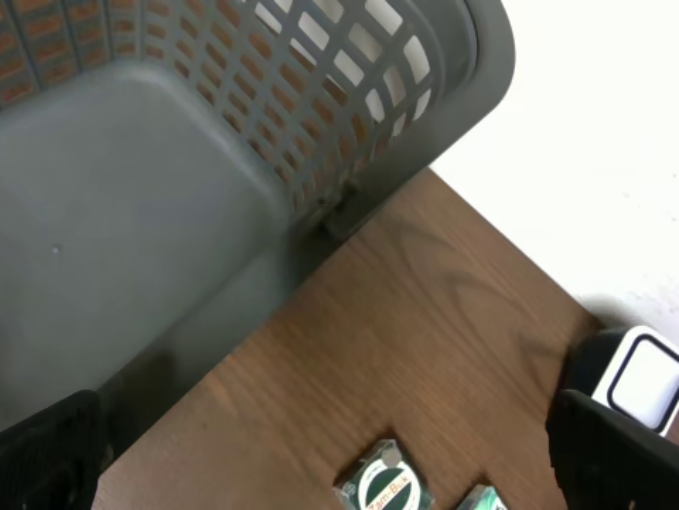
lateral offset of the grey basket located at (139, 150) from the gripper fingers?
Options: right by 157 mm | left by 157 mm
left by 157 mm
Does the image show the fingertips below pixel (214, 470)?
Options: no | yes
no
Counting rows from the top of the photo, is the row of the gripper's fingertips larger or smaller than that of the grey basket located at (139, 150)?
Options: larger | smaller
larger
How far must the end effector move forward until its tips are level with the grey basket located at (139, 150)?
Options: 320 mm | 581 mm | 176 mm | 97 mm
320 mm
